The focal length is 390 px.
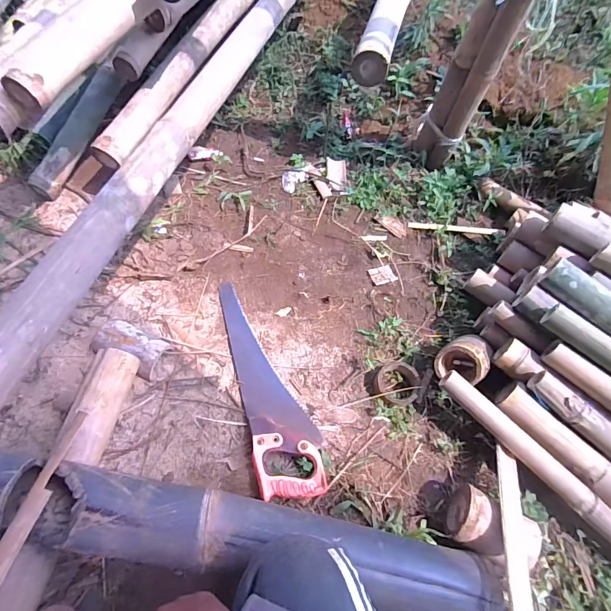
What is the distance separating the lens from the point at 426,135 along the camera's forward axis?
1.05 m

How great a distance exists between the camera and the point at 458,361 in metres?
0.74

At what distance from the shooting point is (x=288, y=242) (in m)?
0.95

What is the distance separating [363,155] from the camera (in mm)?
1098

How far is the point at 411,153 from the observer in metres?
1.09

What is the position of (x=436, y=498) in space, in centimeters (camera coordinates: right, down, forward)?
(23.2, 34.2, 68.6)

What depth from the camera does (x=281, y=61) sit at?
4.094ft

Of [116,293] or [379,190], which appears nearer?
[116,293]

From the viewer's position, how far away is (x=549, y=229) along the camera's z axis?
78.5 centimetres

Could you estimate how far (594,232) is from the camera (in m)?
0.72

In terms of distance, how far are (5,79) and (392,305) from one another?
0.80 meters

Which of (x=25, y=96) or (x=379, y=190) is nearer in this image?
(x=25, y=96)

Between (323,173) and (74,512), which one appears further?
(323,173)

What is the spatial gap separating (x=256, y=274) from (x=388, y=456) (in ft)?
1.56

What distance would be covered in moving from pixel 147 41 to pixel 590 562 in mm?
1367

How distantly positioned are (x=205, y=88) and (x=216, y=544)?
724 mm

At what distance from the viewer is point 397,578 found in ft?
1.72

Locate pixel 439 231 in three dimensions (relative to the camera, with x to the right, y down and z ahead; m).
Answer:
(0.338, -0.187, 0.979)

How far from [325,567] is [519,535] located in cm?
33.5

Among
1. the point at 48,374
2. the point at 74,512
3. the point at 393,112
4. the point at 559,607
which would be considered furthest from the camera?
the point at 393,112

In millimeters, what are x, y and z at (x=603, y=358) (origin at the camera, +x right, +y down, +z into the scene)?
(492, 87, 640)

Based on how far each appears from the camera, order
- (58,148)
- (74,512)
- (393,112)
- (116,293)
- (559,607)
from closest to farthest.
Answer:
1. (74,512)
2. (559,607)
3. (116,293)
4. (58,148)
5. (393,112)

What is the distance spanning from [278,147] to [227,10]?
1.291 ft
